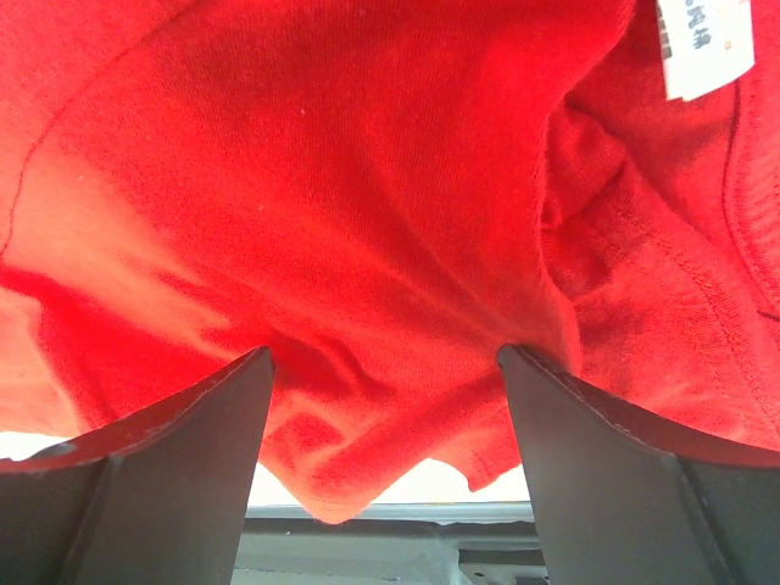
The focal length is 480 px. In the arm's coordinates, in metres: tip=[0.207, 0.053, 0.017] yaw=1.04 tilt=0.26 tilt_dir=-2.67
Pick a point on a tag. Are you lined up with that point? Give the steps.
Tag: pixel (708, 54)
Going straight down, the gripper lands at: (387, 354)
Error right in the image ≈ 0.051 m
Error up in the image ≈ 0.094 m
Image right, in the arm's axes = (cos(yaw), sin(yaw)) = (cos(1.04), sin(1.04)) = (0.506, 0.862)
Image up, in the arm's axes = (-sin(yaw), cos(yaw)) = (-0.862, 0.506)
Move = error right × image right + error up × image up = 0.051 × (0.506, 0.862) + 0.094 × (-0.862, 0.506) = (-0.055, 0.092) m
New position = tip + move = (0.207, 0.053) + (-0.055, 0.092) = (0.152, 0.145) m
Length of the move = √((-0.055)² + 0.092²) = 0.107 m
Lined up (within 0.02 m)? 0.107 ≥ 0.02, so no
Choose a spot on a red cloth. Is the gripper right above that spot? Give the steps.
Red cloth: pixel (383, 191)
Going straight down, the gripper lands at: (387, 354)
Error right in the image ≈ 0.001 m
Error up in the image ≈ 0.058 m
Image right, in the arm's axes = (cos(yaw), sin(yaw)) = (cos(1.04), sin(1.04)) = (0.506, 0.862)
Image up, in the arm's axes = (-sin(yaw), cos(yaw)) = (-0.862, 0.506)
Move = error right × image right + error up × image up = 0.001 × (0.506, 0.862) + 0.058 × (-0.862, 0.506) = (-0.049, 0.030) m
New position = tip + move = (0.207, 0.053) + (-0.049, 0.030) = (0.158, 0.083) m
Length of the move = √((-0.049)² + 0.030²) = 0.057 m
Lined up (within 0.02 m)? 0.057 ≥ 0.02, so no
